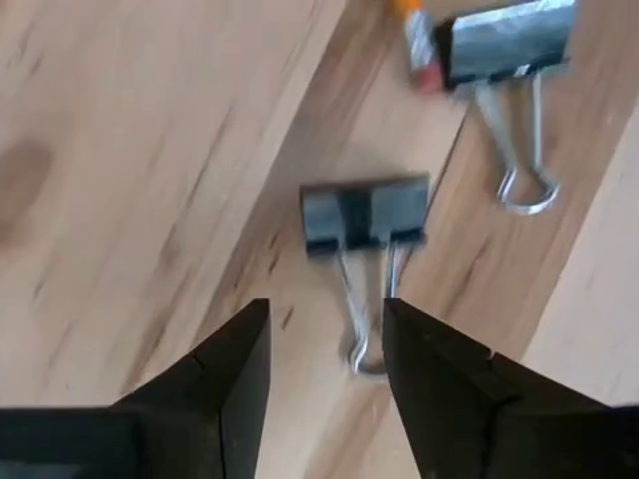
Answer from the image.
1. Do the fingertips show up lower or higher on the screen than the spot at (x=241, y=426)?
higher
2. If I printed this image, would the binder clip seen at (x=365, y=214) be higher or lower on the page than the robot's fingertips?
higher
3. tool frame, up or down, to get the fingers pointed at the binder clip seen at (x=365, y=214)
up
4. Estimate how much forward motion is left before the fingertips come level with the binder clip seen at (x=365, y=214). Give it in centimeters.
1.5cm
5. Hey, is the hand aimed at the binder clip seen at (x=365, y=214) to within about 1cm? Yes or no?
no
